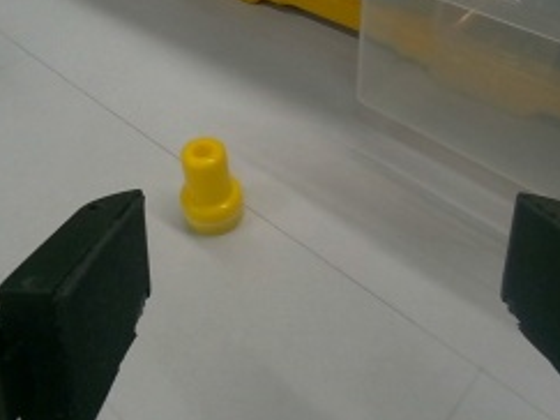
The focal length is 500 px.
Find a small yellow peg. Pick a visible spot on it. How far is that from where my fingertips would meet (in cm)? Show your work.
Where the fingertips would meet: at (320, 227), depth ≈ 11.2 cm
Small yellow peg: at (210, 188), depth ≈ 19.6 cm
Ahead = object depth − fingertip depth = 19.6 − 11.2 = 8.4 cm
Right of the fingertips ≈ -3.6 cm
Down from the fingertips ≈ -1.0 cm
Distance = √(ahead² + right² + down²) = √(8.4² + (-3.6)² + (-1.0)²) = 9.2 cm
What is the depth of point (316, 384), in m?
0.170
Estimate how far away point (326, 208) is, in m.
0.221
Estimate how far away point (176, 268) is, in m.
0.203
